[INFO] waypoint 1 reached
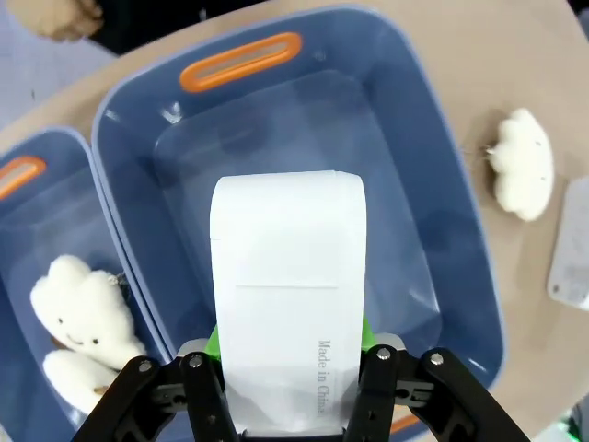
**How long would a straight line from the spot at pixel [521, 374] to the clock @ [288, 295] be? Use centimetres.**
36.6

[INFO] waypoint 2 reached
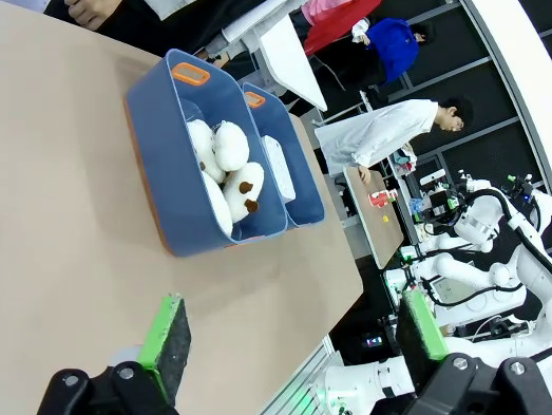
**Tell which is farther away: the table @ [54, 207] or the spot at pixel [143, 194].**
spot at pixel [143, 194]

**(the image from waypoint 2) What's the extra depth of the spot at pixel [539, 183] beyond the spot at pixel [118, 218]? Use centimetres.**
331.8

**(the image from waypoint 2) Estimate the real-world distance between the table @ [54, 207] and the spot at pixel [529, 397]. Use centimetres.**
40.5

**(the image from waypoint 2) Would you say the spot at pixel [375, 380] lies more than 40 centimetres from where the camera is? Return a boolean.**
True

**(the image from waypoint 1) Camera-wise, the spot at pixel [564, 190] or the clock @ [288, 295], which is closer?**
clock @ [288, 295]

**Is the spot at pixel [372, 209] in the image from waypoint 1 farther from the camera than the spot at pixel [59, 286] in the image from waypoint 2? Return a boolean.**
False

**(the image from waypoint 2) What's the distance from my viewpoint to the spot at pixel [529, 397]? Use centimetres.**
7.6

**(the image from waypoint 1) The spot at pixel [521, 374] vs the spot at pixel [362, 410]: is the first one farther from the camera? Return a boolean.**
True

